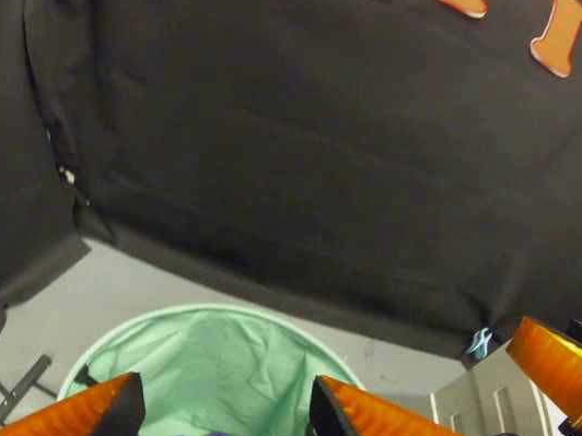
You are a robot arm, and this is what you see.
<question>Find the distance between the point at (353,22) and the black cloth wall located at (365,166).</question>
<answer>~36.5 centimetres</answer>
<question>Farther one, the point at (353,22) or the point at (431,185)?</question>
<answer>the point at (431,185)</answer>
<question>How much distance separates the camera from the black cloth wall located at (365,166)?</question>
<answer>~78.4 centimetres</answer>
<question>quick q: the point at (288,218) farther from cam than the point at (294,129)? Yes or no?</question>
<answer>yes</answer>
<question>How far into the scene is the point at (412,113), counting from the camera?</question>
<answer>~70.4 centimetres</answer>
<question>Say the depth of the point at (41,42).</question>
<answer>~55.1 centimetres</answer>
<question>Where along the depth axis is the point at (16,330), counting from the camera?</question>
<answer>~65.0 centimetres</answer>
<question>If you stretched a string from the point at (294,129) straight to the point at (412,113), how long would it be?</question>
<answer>~26.7 centimetres</answer>
